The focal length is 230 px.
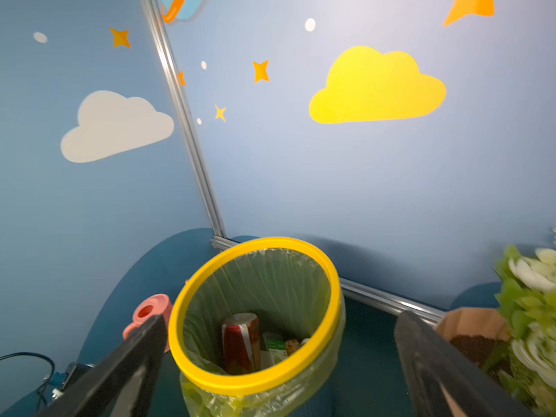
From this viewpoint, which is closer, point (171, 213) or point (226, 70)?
point (226, 70)

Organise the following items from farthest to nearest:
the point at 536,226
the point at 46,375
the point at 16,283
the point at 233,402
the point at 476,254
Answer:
the point at 46,375 → the point at 16,283 → the point at 476,254 → the point at 536,226 → the point at 233,402

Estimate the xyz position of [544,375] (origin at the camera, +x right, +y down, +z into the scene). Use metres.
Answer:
(0.306, 0.180, 0.286)

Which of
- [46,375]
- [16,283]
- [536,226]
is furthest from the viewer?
[46,375]

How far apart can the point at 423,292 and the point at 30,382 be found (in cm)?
93.8

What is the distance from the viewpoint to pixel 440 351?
2.93 inches

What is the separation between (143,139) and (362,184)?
2.048 ft

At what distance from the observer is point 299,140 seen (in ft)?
1.865

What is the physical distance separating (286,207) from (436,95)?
1.416 ft

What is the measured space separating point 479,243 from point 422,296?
18.4 centimetres

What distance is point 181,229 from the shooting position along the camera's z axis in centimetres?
81.8

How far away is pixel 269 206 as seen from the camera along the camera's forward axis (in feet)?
2.418

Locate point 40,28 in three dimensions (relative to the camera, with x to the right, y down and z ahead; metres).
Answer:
(-0.519, -0.367, 0.477)

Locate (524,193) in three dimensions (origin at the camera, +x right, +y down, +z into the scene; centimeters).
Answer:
(38.5, -2.3, 37.2)

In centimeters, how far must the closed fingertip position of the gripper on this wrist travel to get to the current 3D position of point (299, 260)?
38.7

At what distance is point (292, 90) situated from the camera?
0.520 m

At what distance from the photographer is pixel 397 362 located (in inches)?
21.51

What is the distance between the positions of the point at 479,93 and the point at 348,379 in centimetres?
56.7

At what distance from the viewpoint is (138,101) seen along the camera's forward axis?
65.1 cm

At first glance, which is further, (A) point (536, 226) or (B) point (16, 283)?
(B) point (16, 283)

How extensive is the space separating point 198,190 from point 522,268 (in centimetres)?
82.8

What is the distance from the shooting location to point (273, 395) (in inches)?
11.52

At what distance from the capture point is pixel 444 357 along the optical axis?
0.073 meters

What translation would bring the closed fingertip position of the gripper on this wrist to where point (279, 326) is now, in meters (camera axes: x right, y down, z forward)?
(0.006, 0.199, 0.438)

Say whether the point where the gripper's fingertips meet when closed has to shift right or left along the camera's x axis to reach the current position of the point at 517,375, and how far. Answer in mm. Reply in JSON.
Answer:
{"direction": "right", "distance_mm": 328}

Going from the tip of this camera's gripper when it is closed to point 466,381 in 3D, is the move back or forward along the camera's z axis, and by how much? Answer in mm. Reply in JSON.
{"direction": "back", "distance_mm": 32}

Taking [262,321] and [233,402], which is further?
[262,321]
